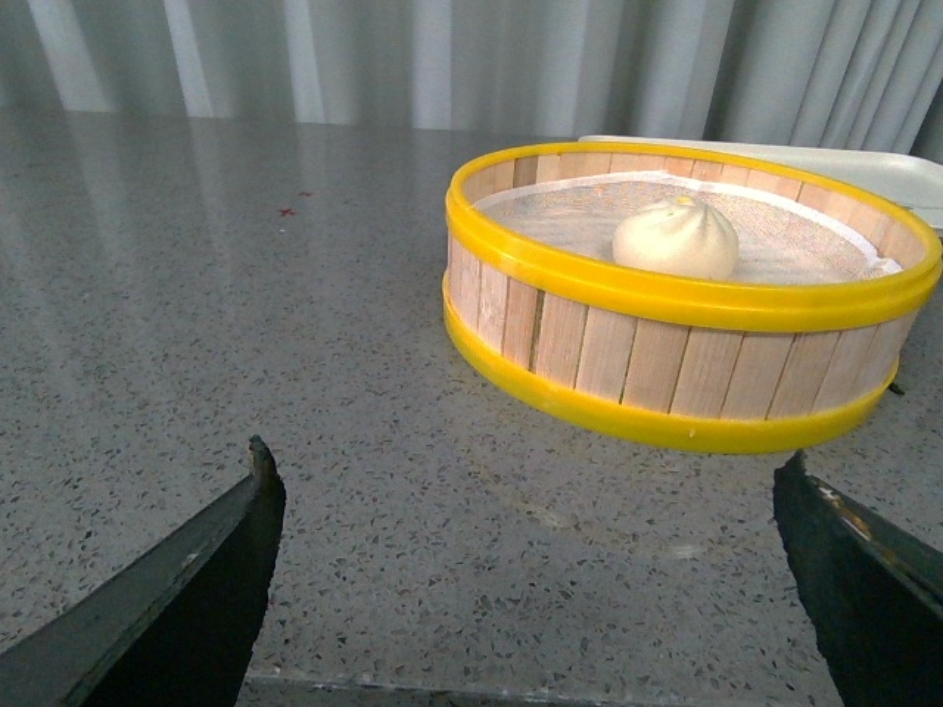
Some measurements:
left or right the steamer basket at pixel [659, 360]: right
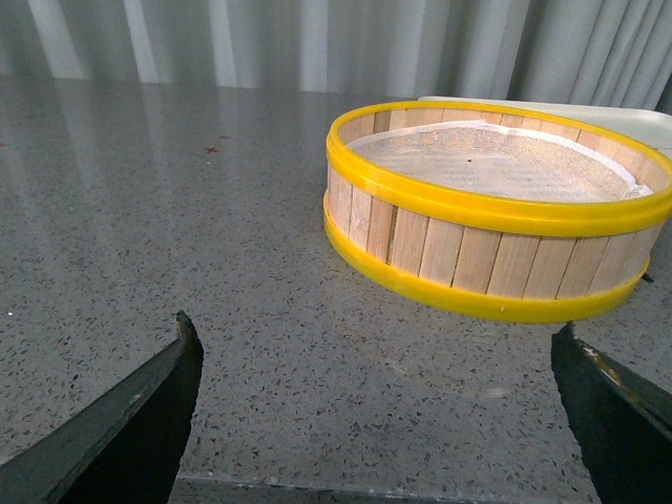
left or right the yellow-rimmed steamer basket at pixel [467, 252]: right
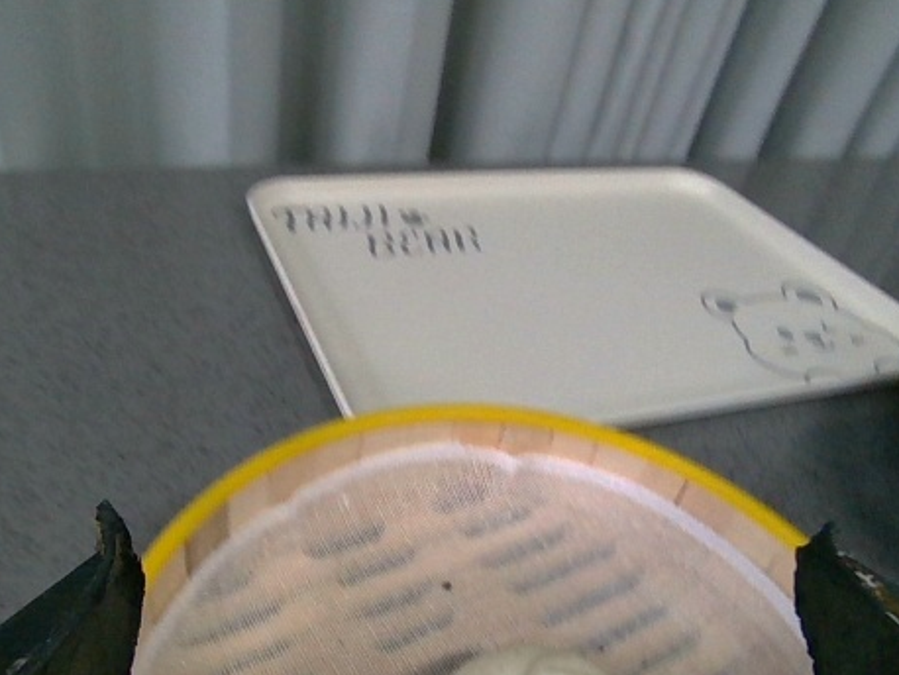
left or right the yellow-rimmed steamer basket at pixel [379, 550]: left
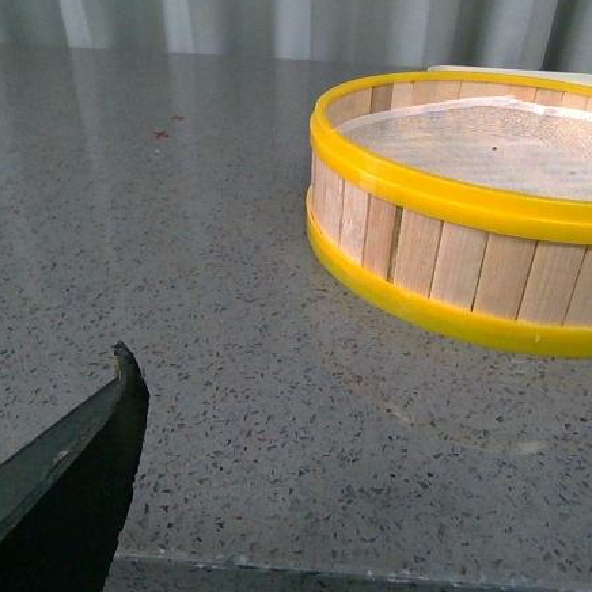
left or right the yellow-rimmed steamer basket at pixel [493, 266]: right
